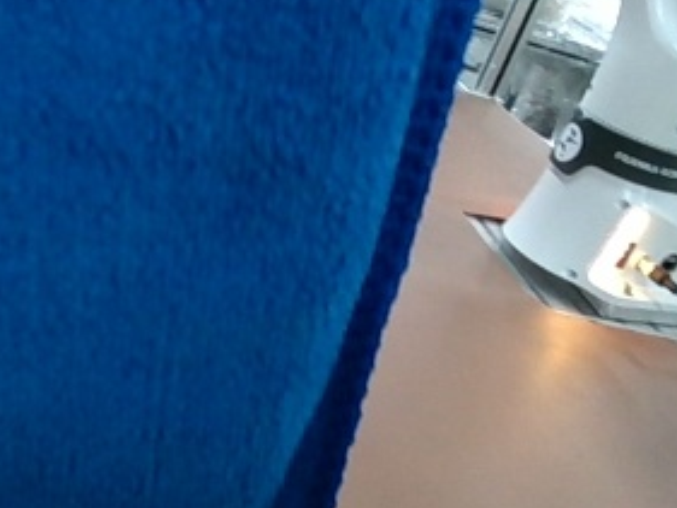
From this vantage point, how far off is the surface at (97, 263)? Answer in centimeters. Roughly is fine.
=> 13cm
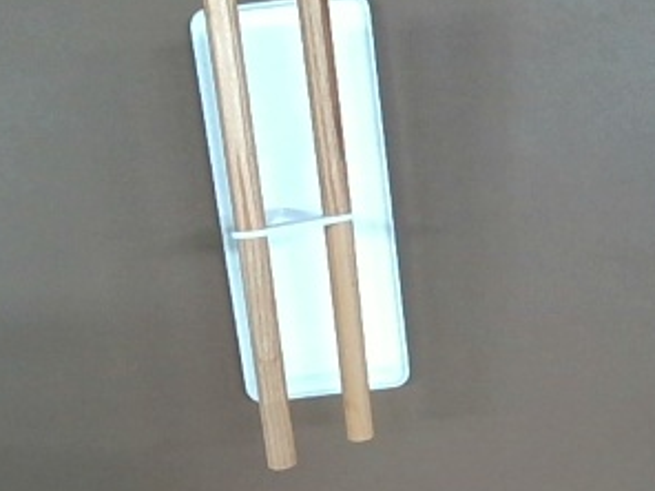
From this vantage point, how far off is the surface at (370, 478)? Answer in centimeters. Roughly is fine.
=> 56cm
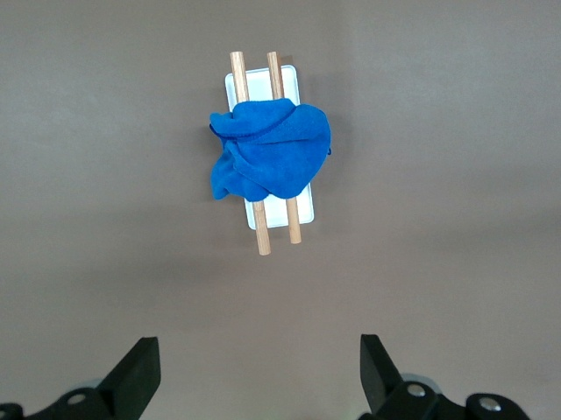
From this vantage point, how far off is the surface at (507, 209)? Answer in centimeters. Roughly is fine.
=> 54cm
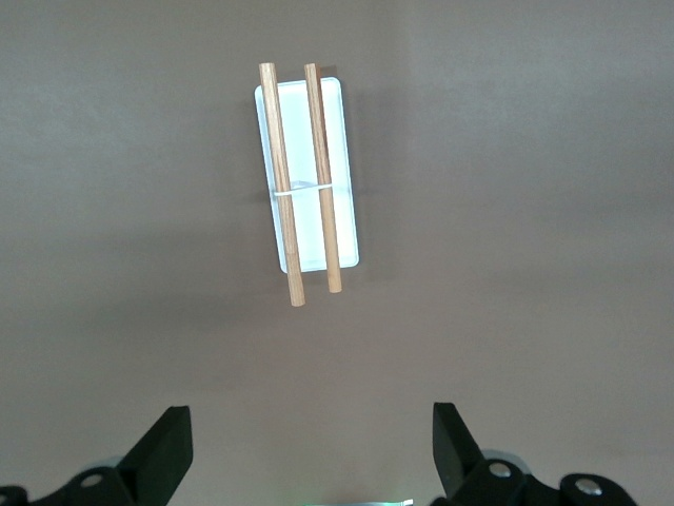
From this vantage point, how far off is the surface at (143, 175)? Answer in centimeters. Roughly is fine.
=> 52cm
